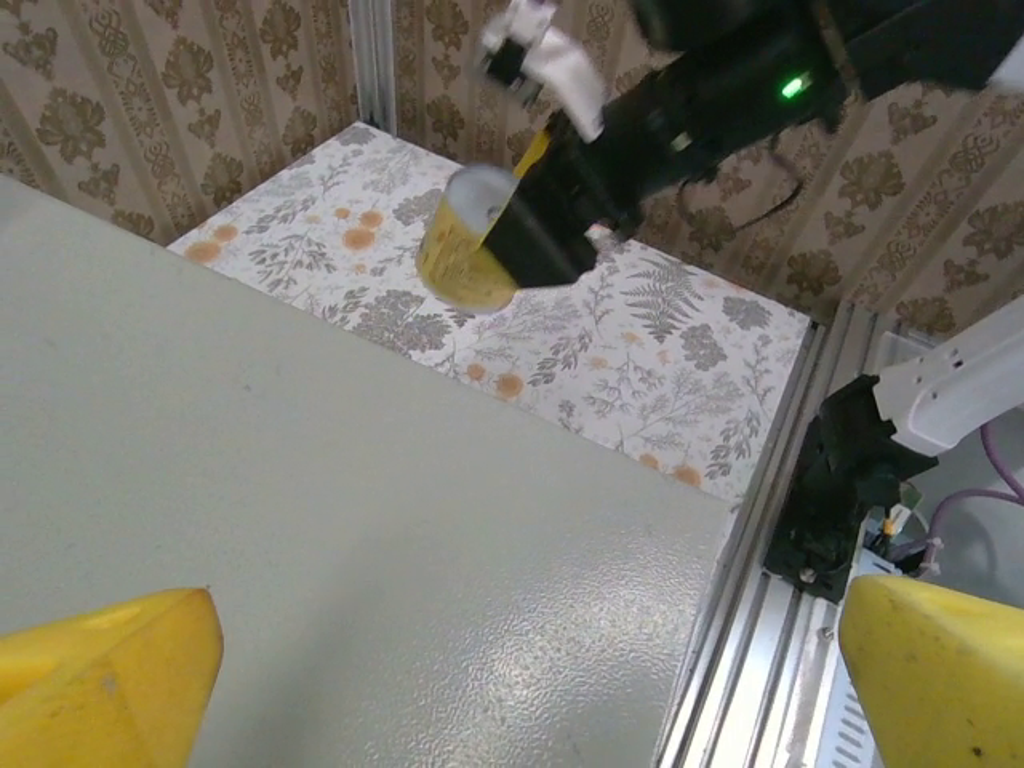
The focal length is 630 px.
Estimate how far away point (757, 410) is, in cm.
67.5
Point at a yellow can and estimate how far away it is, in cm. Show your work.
Pixel: (460, 271)
Opposite edges: (465, 168), (467, 309)
Span in pixels = √((467 - 465)² + (309 - 168)²) = 141 px
True span ≈ 9.0 cm
Depth = focal length · true span / span in pixels = 630 · 9.0 / 141 = 40.2 cm
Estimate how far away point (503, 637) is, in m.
0.165
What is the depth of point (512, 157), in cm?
91.6
